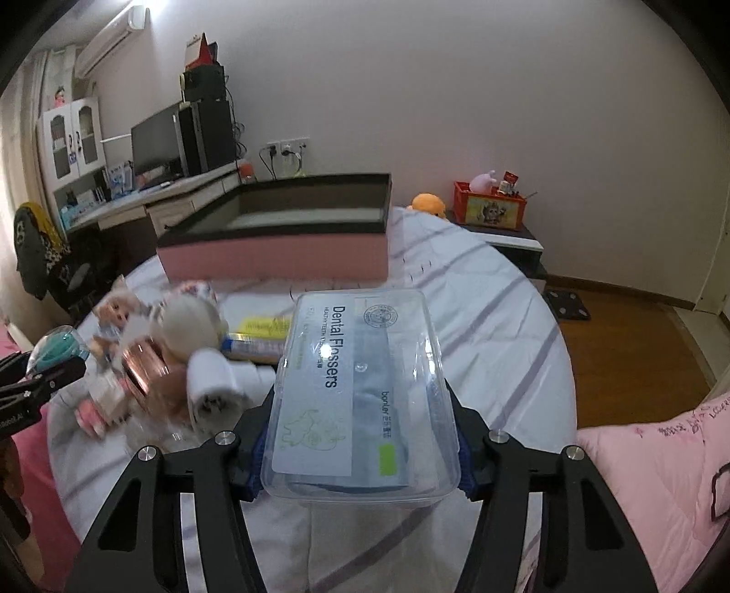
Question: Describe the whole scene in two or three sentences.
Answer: A round table with a white, grey-streaked cover stands in a room with pale walls, and it holds a pile of small objects beside an open pink and black box. Behind it are a desk with a monitor, a white wall cabinet and an air conditioner, while a red container of items sits on a low stand to the right. Pink fabric is visible at both sides, and part of another gripper shows at the left edge.

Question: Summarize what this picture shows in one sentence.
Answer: A black gripper holds up a clear plastic box of dental flossers in front of a round table with assorted small items and a large pink and black box on it.

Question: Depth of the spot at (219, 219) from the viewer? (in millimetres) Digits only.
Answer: 396

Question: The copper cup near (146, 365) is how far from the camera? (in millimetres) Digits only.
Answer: 136

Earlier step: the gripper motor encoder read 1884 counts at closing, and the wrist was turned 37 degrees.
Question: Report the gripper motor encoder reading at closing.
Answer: 1884 counts

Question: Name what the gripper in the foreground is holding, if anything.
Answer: It is holding a clear plastic box labelled "Dental Flossers".

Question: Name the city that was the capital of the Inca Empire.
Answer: Cusco

